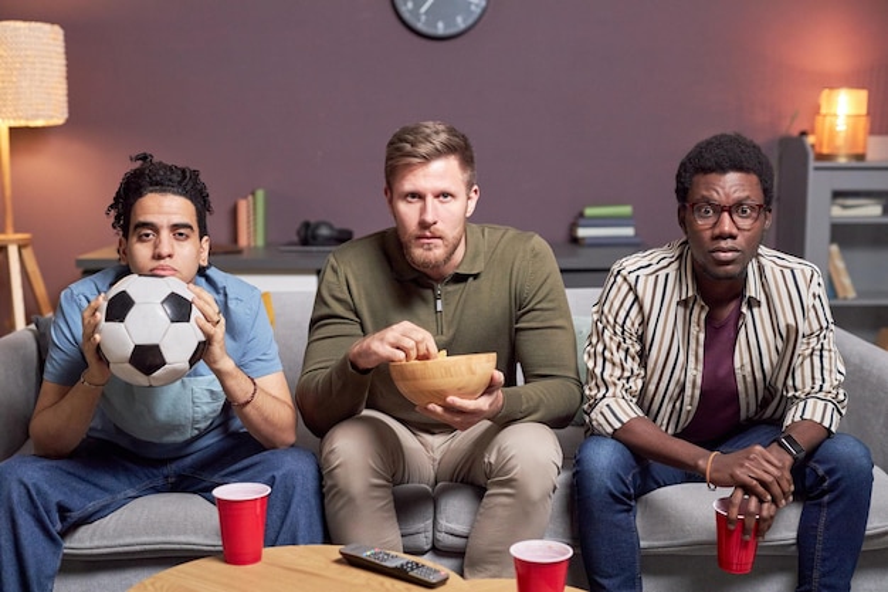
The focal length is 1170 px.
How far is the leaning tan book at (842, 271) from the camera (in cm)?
444.5
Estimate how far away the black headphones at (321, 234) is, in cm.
427.3
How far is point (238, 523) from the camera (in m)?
1.81
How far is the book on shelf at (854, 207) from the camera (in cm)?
439.5
